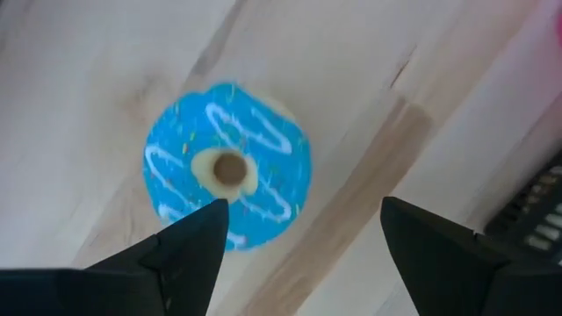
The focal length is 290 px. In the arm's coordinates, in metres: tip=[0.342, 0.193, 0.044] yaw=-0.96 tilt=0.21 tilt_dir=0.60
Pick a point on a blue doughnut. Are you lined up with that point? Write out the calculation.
Blue doughnut: pixel (226, 175)
Spot straight below the gripper: (304, 193)
Error right in the picture: about -0.037 m
Error up in the picture: about 0.009 m
Picture right, in the arm's axes = (cos(yaw), sin(yaw)) = (cos(-0.96), sin(-0.96)) = (0.574, -0.819)
Picture up, in the arm's axes = (-sin(yaw), cos(yaw)) = (0.819, 0.574)
Move = error right * picture right + error up * picture up = -0.037 * (0.574, -0.819) + 0.009 * (0.819, 0.574) = (-0.014, 0.035) m
Goal = tip + move = (0.342, 0.193) + (-0.014, 0.035) = (0.328, 0.228) m
Length of the move = sqrt((-0.014)^2 + 0.035^2) = 0.038 m
Lined up (within 0.02 m)? 0.038 >= 0.02, so no
